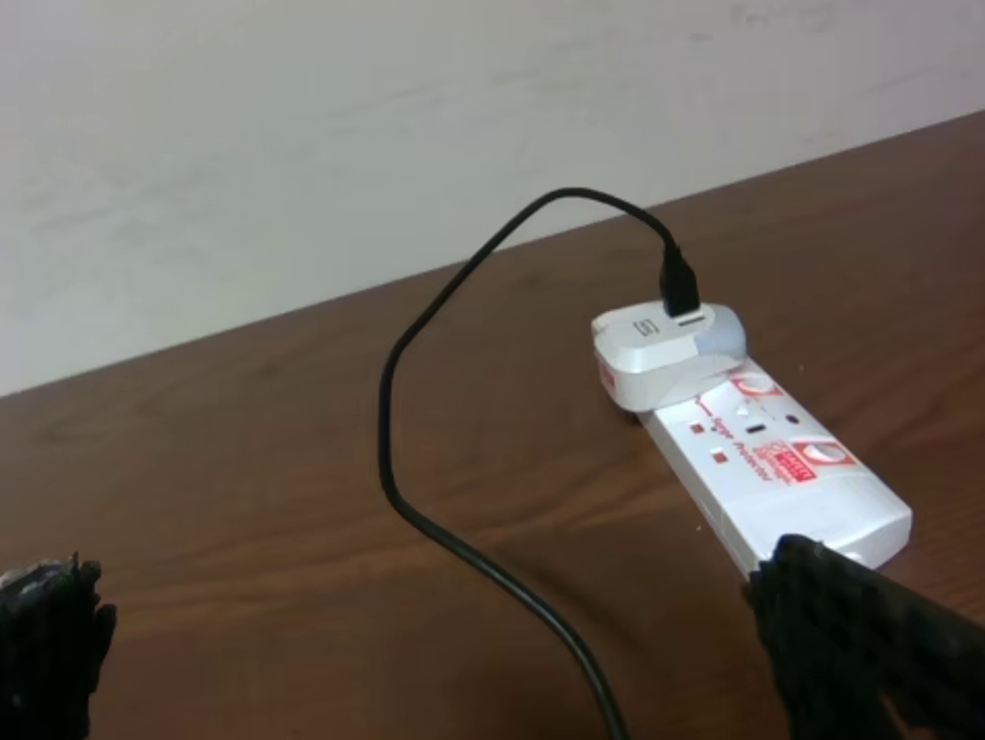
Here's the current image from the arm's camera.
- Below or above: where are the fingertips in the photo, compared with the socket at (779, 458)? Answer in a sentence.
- The fingertips appear below the socket at (779, 458) in the photo.
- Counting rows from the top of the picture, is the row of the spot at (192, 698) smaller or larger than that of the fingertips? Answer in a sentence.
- The row number is larger for the spot at (192, 698).
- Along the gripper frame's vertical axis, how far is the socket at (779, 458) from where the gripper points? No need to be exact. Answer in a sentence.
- The TCP, moving up or down in the tool frame to center on the socket at (779, 458), needs to go 8 centimetres down.
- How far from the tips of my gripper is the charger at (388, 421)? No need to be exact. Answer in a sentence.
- The charger at (388, 421) lies roughly 32 centimetres from the fingertips.
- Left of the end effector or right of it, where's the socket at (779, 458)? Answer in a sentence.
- In this image, the socket at (779, 458) sits on the gripper's right.
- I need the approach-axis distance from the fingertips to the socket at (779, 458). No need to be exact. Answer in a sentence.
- Measured along the approach axis, the fingertips are short of the socket at (779, 458) by 16 centimetres.
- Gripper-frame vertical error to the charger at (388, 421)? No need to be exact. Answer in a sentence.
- The gripper's vertical error to the charger at (388, 421), expressed in its own frame, is 13 centimetres down.
